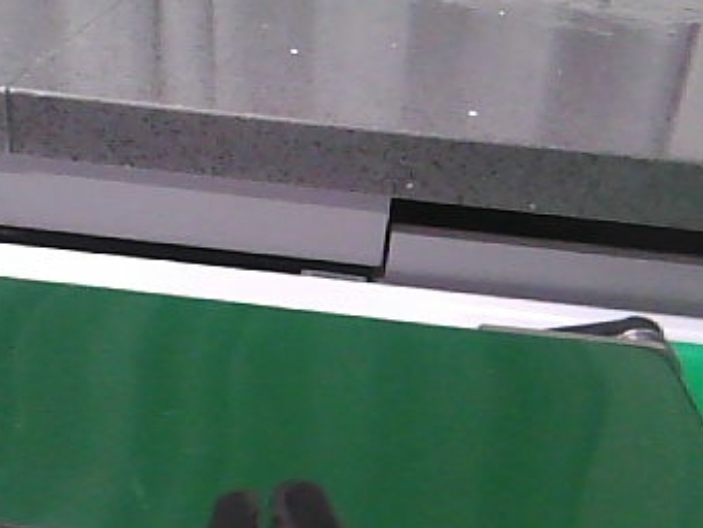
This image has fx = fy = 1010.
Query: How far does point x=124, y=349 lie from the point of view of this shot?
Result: ~38 centimeters
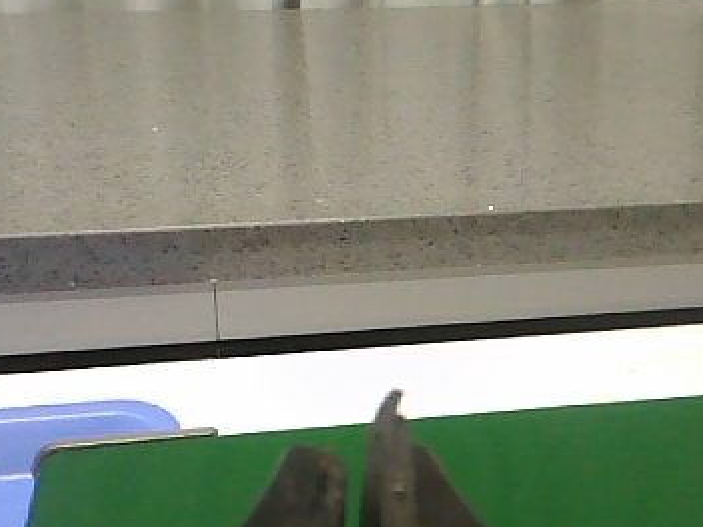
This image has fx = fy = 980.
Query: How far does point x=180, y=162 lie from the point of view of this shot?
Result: ~68 centimeters
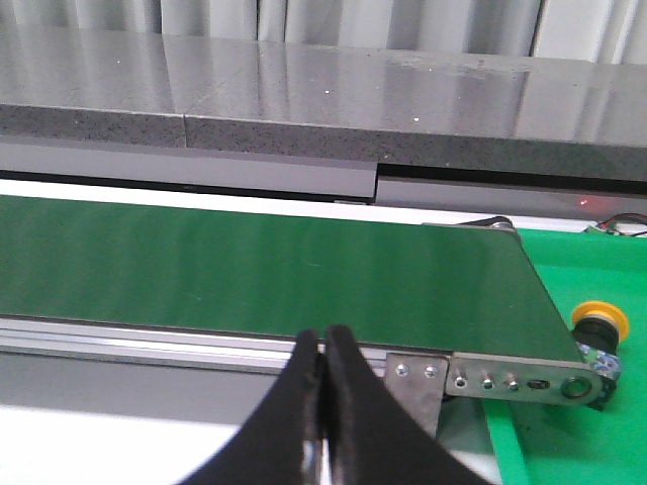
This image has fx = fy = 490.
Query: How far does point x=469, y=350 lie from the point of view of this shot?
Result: ~28 centimeters
